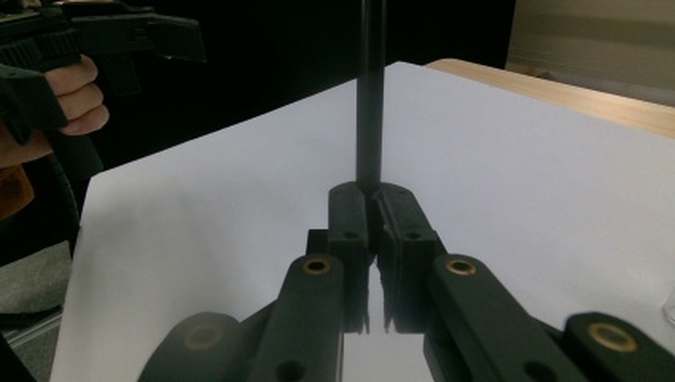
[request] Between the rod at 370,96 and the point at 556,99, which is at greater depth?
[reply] the point at 556,99
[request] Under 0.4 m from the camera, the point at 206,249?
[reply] yes
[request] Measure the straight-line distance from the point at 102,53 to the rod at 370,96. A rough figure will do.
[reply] 0.21 m
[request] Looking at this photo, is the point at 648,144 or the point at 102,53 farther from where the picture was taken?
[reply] the point at 648,144
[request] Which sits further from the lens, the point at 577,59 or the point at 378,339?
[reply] the point at 577,59
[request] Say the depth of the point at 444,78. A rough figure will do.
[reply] 0.49 m
